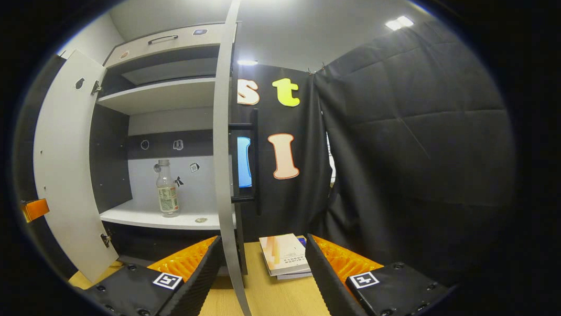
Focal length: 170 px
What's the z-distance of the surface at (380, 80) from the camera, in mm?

667mm

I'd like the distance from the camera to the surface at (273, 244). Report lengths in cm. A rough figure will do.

67cm

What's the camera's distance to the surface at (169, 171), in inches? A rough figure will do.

16in

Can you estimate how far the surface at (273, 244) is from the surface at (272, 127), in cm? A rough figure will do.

76cm

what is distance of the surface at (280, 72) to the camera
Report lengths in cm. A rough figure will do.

117cm

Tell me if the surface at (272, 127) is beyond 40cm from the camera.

yep

